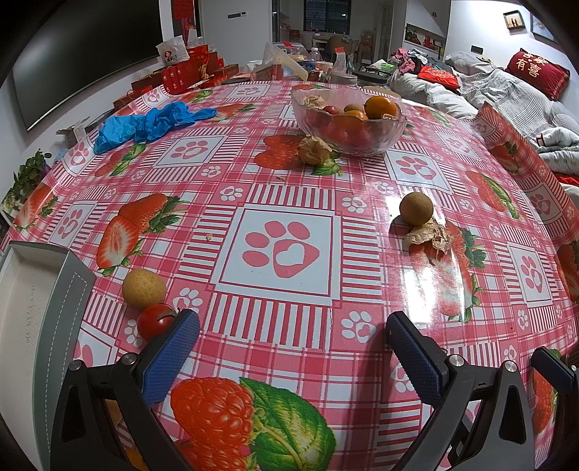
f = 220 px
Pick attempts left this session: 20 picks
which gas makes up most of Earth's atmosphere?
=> Nitrogen
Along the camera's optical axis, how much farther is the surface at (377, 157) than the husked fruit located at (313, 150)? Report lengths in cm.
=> 3.2 centimeters
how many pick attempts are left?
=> 20 picks
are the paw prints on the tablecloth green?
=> No, they're pink/red.
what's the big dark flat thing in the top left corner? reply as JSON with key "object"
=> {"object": "TV screen"}
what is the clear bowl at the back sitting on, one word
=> Table
